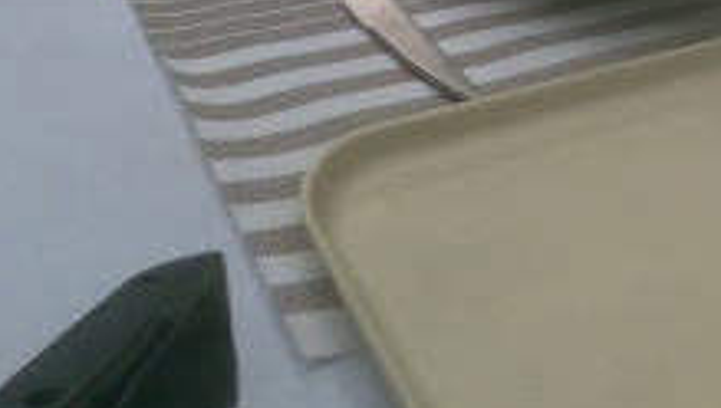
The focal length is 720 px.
Point 452,192 from point 67,54, distance in m? Answer in a sentence.
Measured point to point, point 452,192 and point 67,54 are 0.157 m apart.
Point 452,192 or point 67,54, farther from camera? Answer in a sentence.
Comparing how far point 452,192 and point 67,54 are from the camera, the farther is point 67,54.
As seen in the photo, which lies farther from the camera: point 297,31 or point 488,376? Answer in a sentence.
When point 297,31 and point 488,376 are compared by camera distance, the farther is point 297,31.
Point 653,376 and point 34,120: how much farther off is the second one in m? Answer in a sentence.
Behind point 653,376, at a greater camera distance, sits point 34,120, by 0.080 m.
depth of point 439,287
In m, please. Answer in a sentence.
In this image, the depth of point 439,287 is roughly 0.192 m.
